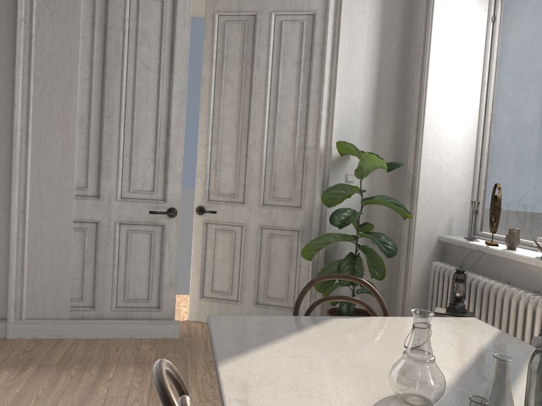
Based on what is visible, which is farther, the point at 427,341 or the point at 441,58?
the point at 441,58

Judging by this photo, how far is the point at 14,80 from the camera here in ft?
11.1

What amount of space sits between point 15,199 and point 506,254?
337cm

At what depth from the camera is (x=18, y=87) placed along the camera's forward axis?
3.35 meters

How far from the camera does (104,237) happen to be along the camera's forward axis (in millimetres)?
3582

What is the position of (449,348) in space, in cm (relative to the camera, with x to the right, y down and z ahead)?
(58, 46, 154)

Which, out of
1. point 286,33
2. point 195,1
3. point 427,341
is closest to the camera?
point 427,341

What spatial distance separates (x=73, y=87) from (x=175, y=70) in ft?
2.48

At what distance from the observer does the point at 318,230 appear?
3.87 m

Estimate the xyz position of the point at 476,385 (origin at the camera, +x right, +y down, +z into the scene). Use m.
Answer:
(0.55, 0.48, 1.26)

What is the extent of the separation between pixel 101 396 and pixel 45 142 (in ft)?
6.12

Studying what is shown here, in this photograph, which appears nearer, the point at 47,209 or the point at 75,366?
the point at 75,366

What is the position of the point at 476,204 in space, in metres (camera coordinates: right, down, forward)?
(1.48, -0.02, 3.38)

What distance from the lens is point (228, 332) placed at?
156 centimetres

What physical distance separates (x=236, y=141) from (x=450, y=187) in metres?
1.78

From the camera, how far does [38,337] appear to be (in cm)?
350

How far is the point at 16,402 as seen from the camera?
2.55m

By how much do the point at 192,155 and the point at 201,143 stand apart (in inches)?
1614

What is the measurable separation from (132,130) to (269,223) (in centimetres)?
132

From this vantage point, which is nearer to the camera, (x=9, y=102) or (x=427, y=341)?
(x=427, y=341)

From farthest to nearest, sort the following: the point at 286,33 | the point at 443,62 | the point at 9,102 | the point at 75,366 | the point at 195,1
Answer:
1. the point at 195,1
2. the point at 286,33
3. the point at 443,62
4. the point at 9,102
5. the point at 75,366

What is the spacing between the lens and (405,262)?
12.3 feet

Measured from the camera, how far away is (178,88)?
11.8ft
